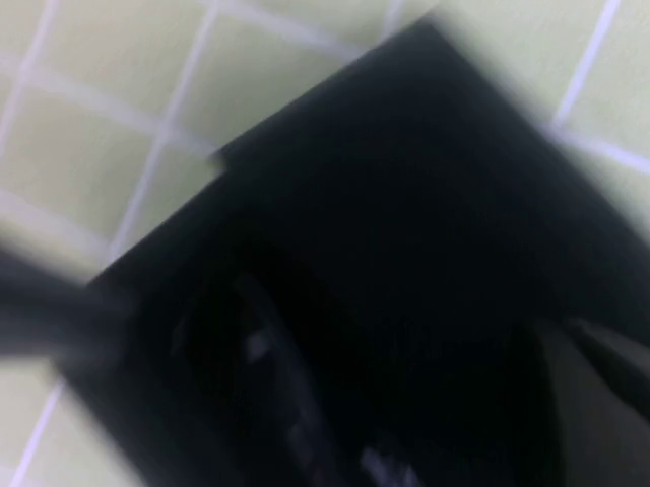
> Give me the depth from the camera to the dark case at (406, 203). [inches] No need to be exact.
6 inches
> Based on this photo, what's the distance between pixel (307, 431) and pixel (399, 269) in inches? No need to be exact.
2 inches
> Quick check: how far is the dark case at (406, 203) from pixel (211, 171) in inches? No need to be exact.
2 inches
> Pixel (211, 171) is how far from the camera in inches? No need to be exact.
7 inches
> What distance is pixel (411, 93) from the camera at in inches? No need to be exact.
6 inches
